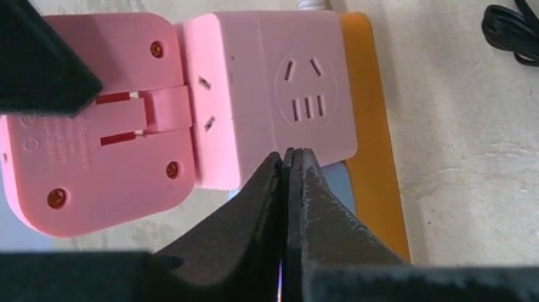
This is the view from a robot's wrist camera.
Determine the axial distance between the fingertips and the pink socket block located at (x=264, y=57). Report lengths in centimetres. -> About 4.3 centimetres, forward only.
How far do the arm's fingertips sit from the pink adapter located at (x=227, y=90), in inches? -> 1.4 inches in a straight line.
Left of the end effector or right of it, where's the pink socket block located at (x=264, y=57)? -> Confirmed: left.
